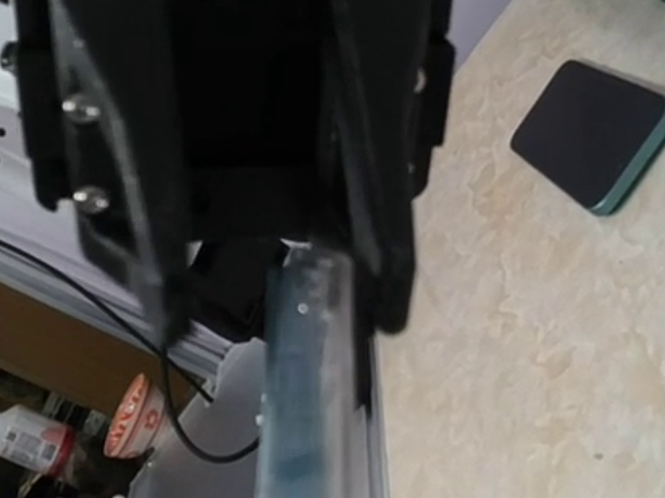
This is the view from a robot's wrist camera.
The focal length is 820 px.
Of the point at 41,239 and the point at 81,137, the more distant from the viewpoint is the point at 41,239.
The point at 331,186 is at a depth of 18.7 cm.
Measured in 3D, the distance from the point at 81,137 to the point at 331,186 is 5.6 cm.
